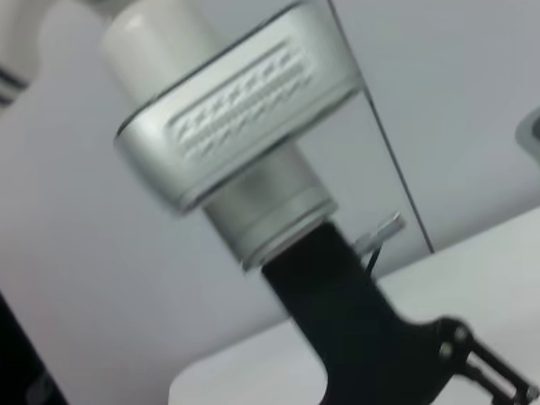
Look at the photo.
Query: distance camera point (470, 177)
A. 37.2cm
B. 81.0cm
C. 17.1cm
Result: B
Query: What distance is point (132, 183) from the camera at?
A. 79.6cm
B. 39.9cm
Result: A
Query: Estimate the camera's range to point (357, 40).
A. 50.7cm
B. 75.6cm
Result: B
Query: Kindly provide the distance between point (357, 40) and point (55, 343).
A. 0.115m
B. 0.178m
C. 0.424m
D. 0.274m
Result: C
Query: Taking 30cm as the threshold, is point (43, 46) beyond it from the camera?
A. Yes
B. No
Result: A
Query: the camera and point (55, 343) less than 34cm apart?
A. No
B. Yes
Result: A
